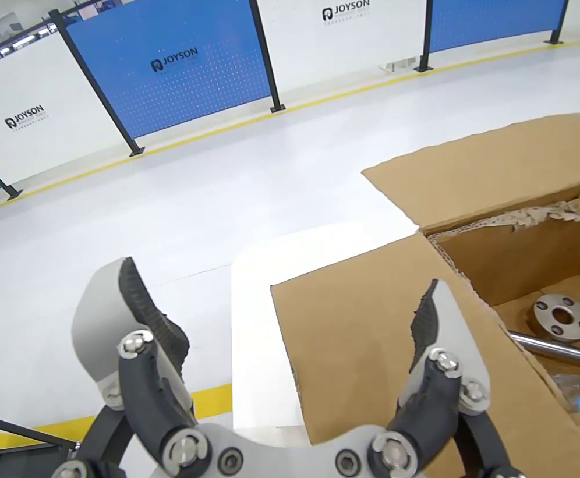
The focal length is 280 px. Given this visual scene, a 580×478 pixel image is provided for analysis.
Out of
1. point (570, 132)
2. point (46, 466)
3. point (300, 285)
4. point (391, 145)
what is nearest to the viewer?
point (300, 285)

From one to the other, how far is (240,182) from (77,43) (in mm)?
1694

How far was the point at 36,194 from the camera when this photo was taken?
2.426 meters

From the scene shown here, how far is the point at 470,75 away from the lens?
96.46 inches

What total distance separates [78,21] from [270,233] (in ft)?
7.174

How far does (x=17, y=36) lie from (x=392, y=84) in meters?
3.003

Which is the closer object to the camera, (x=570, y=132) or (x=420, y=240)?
(x=420, y=240)

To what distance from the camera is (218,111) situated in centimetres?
257.8

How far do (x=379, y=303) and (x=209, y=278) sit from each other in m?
1.285

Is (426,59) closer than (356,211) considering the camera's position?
No

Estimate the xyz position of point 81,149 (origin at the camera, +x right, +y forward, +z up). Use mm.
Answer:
(-1898, 2518, 815)

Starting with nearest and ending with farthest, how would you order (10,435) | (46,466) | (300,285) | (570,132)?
(300,285) < (570,132) < (46,466) < (10,435)

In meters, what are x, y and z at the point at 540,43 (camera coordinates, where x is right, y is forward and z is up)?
(2.514, 2.762, 1.978)

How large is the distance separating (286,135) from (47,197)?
212.5 centimetres

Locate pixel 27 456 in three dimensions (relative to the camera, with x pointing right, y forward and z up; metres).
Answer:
(-0.956, 0.839, -0.777)

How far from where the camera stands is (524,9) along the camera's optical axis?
250.4cm

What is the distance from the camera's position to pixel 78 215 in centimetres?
200.9

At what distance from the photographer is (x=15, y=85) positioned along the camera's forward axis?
2.121 metres

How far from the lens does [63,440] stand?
2.795ft

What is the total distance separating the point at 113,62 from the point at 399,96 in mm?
2288

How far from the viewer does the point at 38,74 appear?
6.959ft

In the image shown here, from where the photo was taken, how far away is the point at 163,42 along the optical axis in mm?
2195
